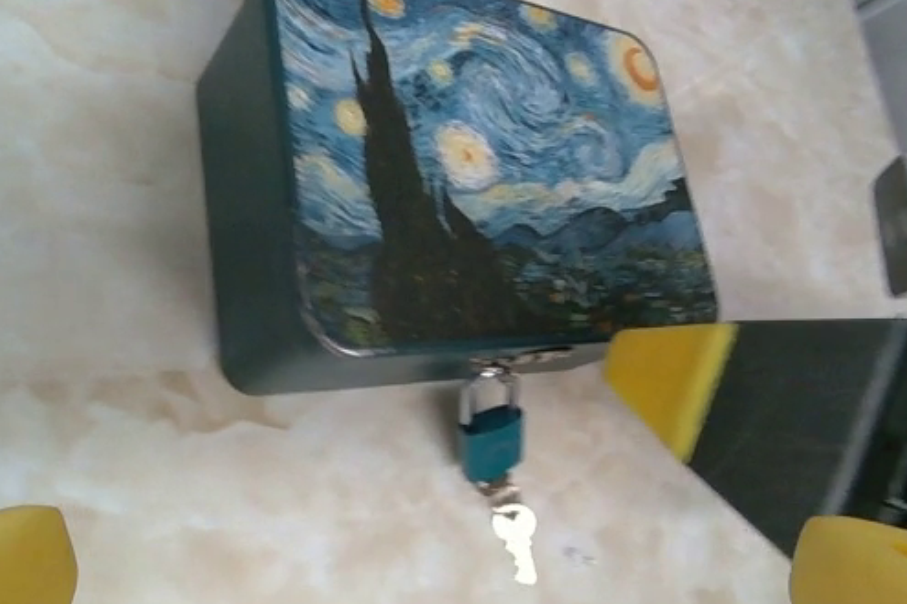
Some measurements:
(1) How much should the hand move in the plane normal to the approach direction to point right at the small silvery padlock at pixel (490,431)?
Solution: 2.1 centimeters to the right, 9.0 centimeters down
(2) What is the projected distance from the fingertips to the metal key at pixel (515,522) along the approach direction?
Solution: Around 14.6 centimeters
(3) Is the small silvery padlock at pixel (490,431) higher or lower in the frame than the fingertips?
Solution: Higher
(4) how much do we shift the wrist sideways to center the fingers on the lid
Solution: 1.7 centimeters to the right
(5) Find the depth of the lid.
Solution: Around 22.4 centimeters
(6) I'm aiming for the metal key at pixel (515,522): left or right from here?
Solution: Right
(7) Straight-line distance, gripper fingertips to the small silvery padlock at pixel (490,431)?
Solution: Around 17.0 centimeters
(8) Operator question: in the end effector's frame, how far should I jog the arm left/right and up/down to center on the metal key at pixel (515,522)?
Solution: 3.3 centimeters to the right, 13.7 centimeters down
